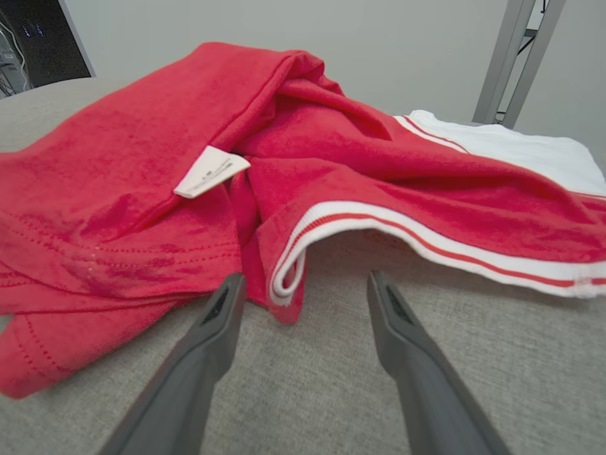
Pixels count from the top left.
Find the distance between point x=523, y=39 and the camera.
0.463 m.
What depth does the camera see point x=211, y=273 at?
0.121 m.
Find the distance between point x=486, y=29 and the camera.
0.469 m.
